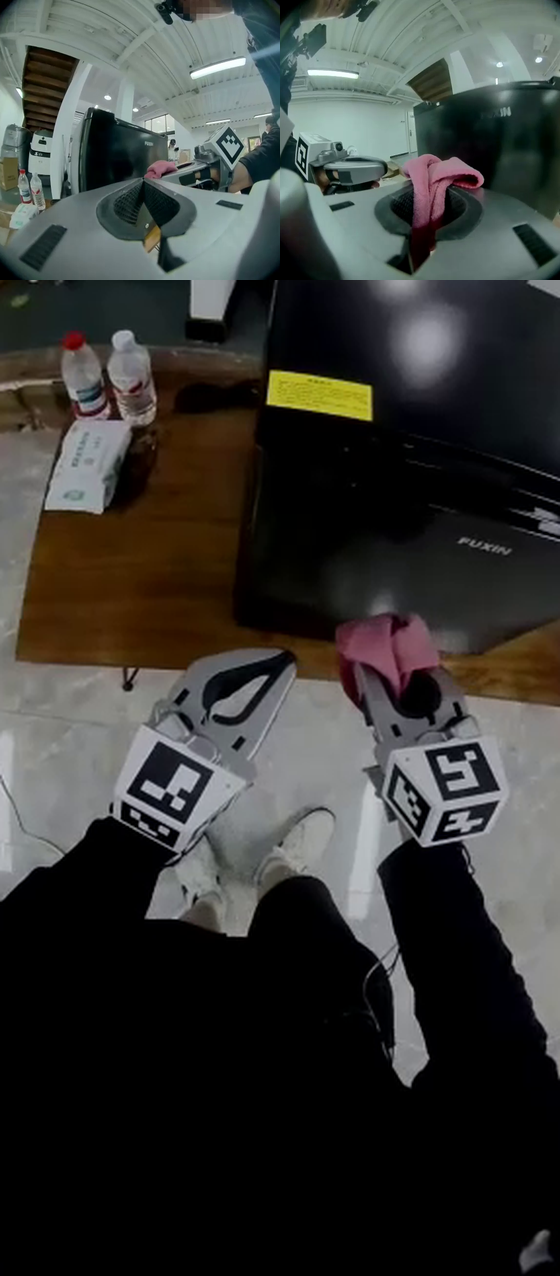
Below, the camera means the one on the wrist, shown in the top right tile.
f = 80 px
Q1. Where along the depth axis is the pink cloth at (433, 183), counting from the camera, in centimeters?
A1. 8.3 cm

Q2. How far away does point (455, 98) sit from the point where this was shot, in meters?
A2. 0.153 m

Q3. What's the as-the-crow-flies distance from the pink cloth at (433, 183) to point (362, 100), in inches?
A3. 133.8 in

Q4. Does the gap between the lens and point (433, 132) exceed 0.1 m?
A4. Yes

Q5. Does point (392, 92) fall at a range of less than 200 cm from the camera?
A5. No

